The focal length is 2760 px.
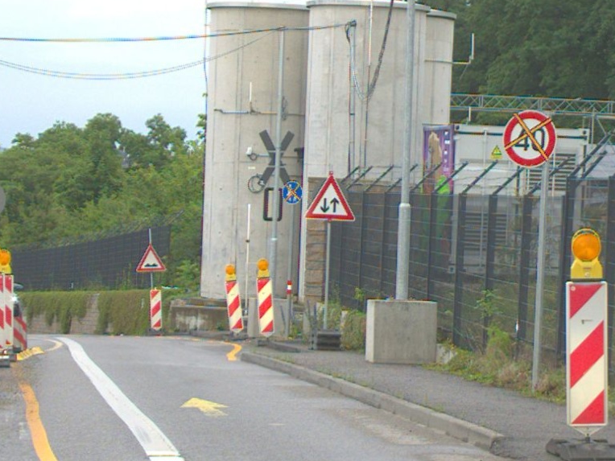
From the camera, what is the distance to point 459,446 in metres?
20.7

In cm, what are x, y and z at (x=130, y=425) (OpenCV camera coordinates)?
(-150, 163, 2324)

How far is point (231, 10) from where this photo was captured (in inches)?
3033

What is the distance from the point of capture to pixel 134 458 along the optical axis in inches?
774

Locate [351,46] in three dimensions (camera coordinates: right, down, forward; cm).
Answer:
(116, -485, 7333)

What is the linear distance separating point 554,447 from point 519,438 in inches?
50.7

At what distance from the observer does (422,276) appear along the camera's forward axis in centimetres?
3751

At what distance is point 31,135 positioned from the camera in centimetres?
3717

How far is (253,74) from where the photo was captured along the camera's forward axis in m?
75.9

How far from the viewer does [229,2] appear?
76960 millimetres

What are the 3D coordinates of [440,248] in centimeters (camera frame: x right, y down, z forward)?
(197, 26, 4069)

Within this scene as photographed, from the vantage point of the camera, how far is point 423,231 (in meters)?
42.6

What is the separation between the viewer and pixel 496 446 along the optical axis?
20697mm

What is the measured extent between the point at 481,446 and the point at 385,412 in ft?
17.6
